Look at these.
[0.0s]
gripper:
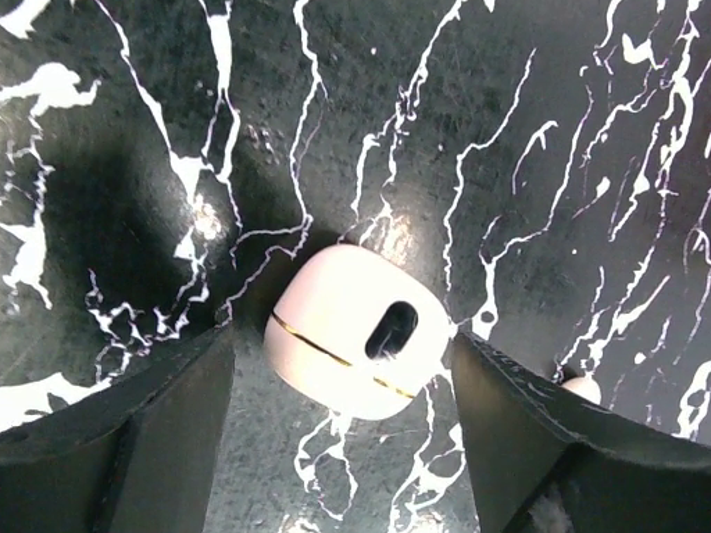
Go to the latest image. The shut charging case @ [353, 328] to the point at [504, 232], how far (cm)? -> 7.4 cm.
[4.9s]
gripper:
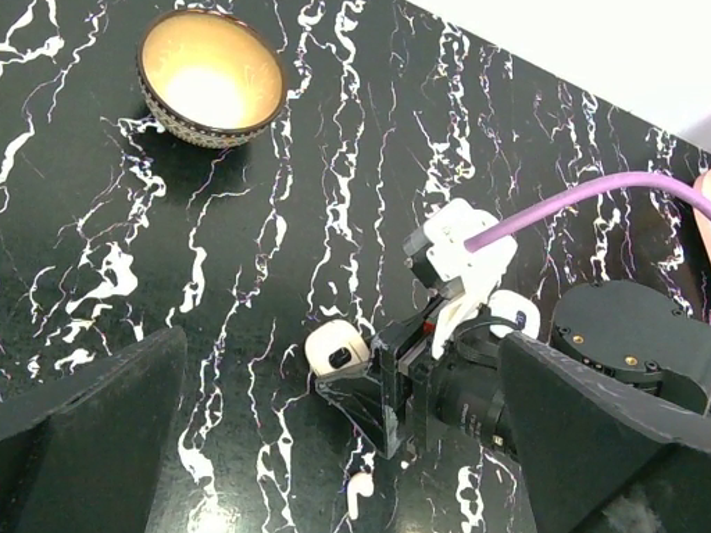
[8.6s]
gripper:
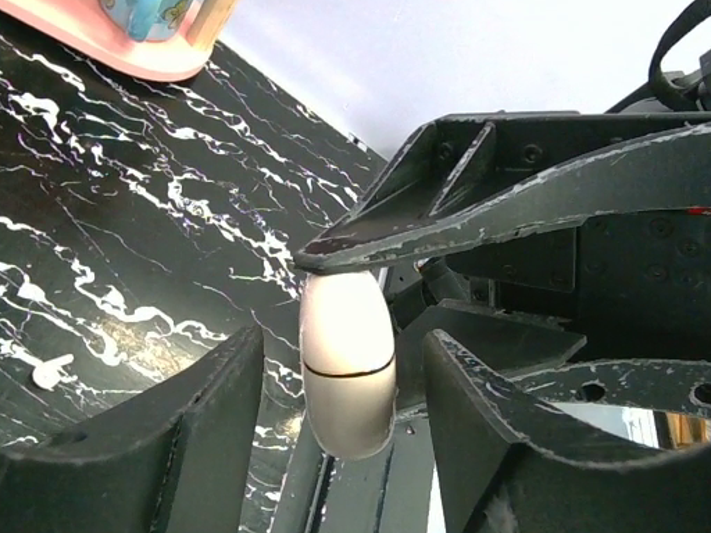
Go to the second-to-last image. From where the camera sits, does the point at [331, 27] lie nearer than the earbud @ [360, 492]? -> No.
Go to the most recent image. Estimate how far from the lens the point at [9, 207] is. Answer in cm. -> 43.2 cm.
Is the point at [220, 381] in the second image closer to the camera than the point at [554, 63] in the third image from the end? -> No.
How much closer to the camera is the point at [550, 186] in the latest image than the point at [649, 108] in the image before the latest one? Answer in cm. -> 60.3 cm.
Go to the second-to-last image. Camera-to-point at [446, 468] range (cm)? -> 43.2 cm.
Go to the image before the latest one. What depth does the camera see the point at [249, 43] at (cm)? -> 43.1 cm.
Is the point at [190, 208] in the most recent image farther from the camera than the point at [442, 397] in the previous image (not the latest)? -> Yes.
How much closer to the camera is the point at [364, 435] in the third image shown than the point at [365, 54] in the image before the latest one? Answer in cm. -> 43.8 cm.
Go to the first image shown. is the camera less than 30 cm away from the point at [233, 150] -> Yes.
